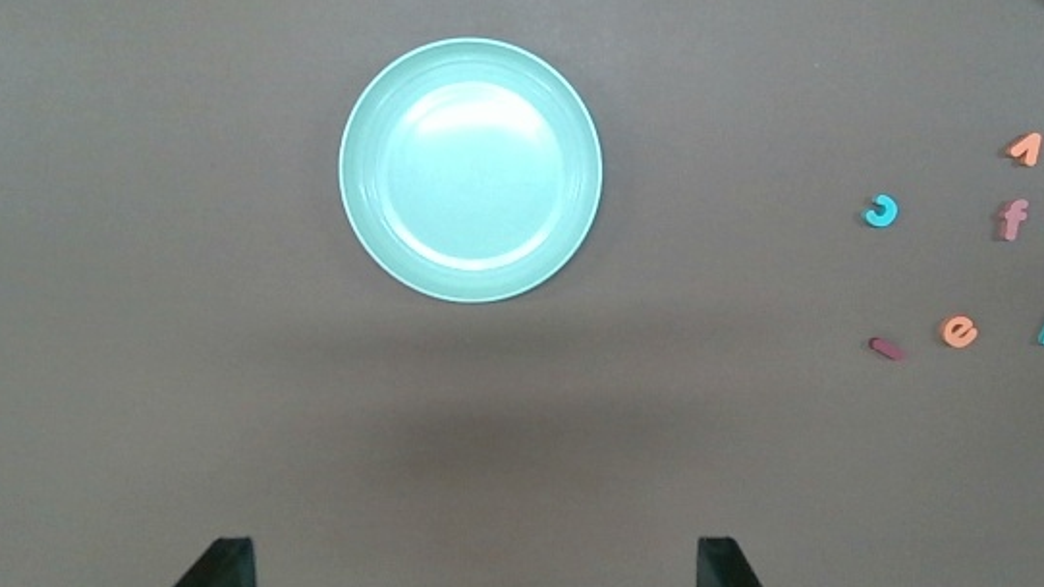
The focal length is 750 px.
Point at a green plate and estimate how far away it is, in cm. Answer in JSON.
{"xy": [469, 155], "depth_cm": 58.0}
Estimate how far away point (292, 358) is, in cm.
60.8
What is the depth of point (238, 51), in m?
0.573
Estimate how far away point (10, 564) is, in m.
0.632
